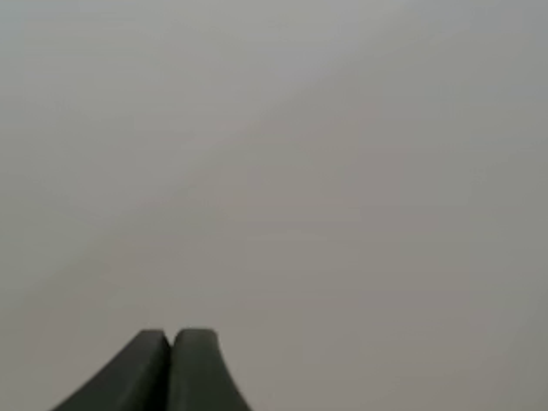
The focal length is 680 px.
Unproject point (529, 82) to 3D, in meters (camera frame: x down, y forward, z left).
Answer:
(-0.068, 0.375, -0.142)

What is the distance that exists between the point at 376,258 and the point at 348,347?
0.060m

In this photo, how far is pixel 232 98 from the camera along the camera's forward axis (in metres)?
0.353

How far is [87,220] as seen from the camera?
36.3 cm

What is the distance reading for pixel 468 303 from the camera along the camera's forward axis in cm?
42.0

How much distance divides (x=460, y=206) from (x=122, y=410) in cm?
33.7

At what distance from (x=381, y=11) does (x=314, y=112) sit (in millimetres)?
63

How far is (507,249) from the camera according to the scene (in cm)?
41.0

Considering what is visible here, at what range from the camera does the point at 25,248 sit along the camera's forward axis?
0.362m

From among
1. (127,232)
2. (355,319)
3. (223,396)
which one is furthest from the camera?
(355,319)

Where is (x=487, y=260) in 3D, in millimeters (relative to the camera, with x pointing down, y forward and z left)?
(33, 411, -128)

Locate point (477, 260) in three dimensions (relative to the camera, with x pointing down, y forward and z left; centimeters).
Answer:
(3.3, 41.0, -12.2)

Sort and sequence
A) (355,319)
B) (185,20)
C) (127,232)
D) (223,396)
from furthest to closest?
(355,319), (127,232), (185,20), (223,396)

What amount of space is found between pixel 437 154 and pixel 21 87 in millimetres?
226

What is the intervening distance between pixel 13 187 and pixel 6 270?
4.9 centimetres

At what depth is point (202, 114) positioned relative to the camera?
1.161 ft

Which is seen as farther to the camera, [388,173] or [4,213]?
[388,173]

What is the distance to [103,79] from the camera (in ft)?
1.114

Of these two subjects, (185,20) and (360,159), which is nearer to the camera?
(185,20)

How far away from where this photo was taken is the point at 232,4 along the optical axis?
0.338m

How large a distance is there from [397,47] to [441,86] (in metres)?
0.033

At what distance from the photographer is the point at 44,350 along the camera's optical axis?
0.385 meters
